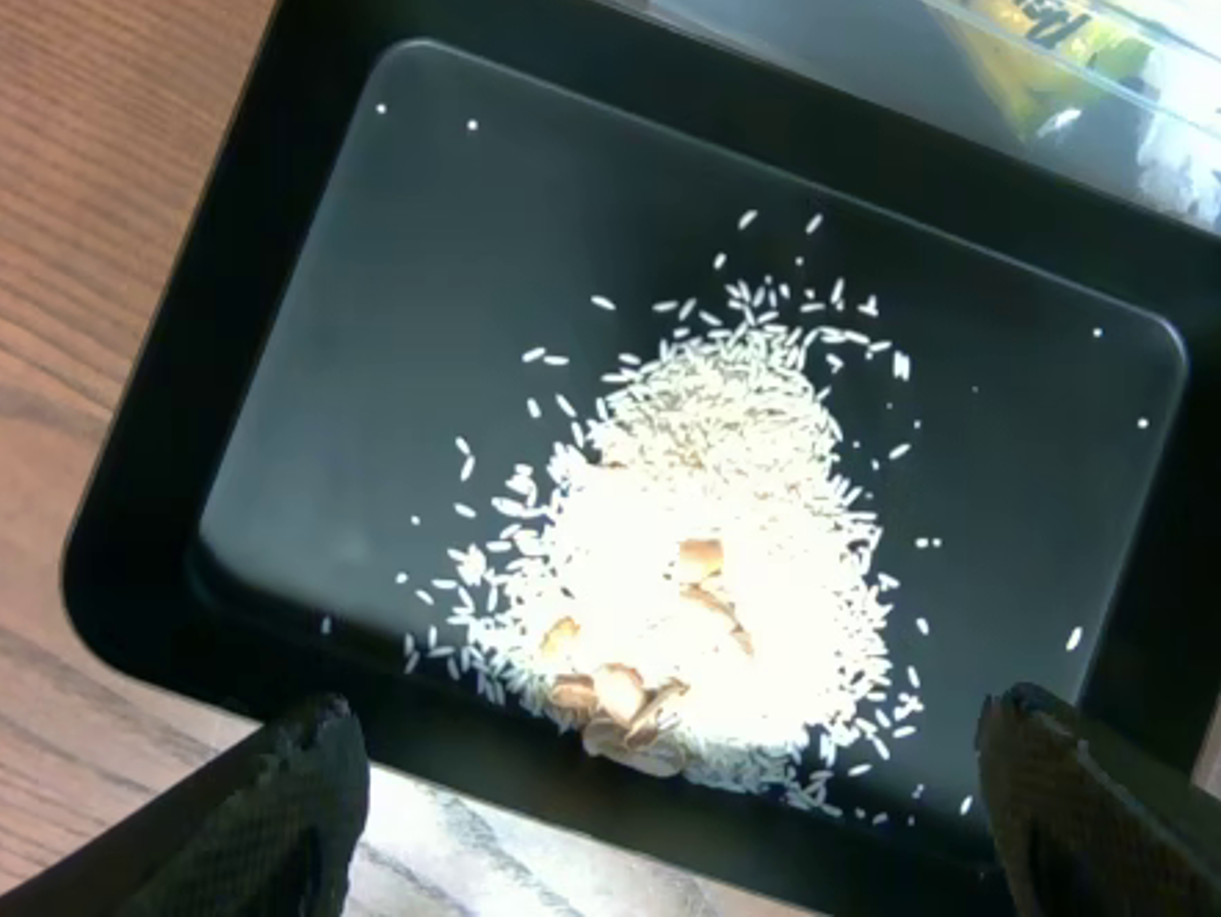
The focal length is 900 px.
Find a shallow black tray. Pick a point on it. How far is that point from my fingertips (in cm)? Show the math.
Where the fingertips would meet: pixel (655, 739), depth: about 9.5 cm
Shallow black tray: pixel (410, 244), depth: about 24.6 cm
Ahead = object depth - fingertip depth = 24.6 - 9.5 = 15.1 cm
Right of the fingertips: about -6.9 cm
Down from the fingertips: about -8.2 cm
Distance = sqrt(ahead^2 + right^2 + down^2) = sqrt(15.1^2 + (-6.9)^2 + (-8.2)^2) = 18.5 cm
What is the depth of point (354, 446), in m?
0.244
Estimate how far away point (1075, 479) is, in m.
0.254
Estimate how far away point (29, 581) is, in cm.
24.1
